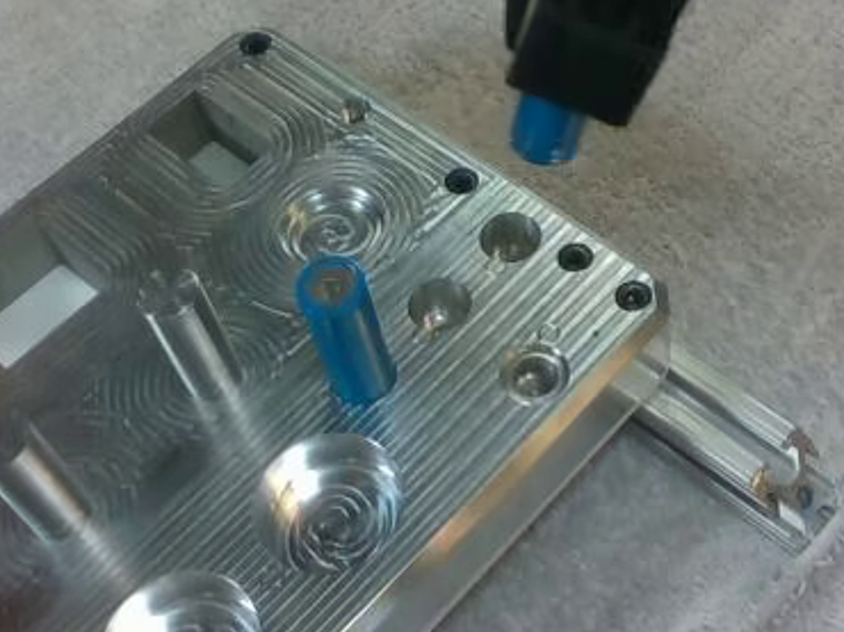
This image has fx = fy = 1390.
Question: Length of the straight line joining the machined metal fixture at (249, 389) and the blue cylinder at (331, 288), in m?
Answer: Straight line: 0.06m.

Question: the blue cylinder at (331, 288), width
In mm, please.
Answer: About 17mm, judging by the image.

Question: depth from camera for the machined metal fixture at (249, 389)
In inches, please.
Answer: Somewhere near 15in.

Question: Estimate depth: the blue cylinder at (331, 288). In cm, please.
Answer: About 35cm from the camera.

